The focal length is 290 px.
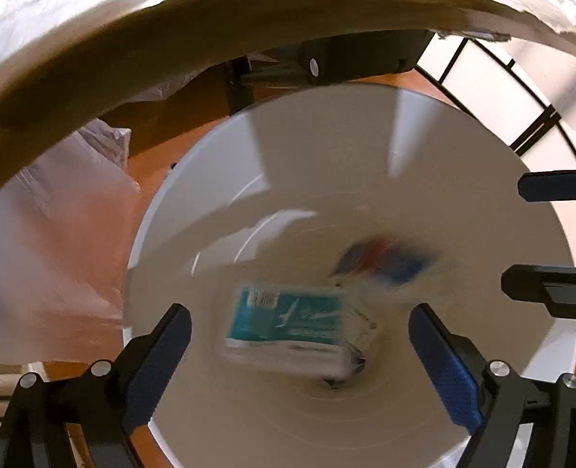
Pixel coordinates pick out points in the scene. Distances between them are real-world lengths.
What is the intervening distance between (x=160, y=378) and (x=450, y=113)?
0.19 meters

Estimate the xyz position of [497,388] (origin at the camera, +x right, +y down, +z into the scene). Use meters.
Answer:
(0.057, 0.043, 0.056)

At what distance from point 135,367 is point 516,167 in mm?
212

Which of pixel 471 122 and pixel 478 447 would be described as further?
pixel 471 122

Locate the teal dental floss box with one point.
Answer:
(286, 327)

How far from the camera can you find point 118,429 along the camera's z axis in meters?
0.04

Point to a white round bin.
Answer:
(514, 218)

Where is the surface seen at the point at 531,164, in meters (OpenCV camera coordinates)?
(0.961, -0.277, 0.833)

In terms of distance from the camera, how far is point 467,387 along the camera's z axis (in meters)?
0.06

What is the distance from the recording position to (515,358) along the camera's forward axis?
125mm

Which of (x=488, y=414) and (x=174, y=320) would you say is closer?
(x=488, y=414)

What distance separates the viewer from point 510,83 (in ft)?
2.48

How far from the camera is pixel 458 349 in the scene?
75mm

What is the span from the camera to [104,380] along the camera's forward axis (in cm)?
5.8

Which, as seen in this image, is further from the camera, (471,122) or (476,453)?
(471,122)

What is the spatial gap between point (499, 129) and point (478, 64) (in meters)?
0.29

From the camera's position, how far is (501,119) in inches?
34.76

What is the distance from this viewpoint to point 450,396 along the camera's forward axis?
66mm

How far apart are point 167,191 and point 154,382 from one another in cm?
9.0
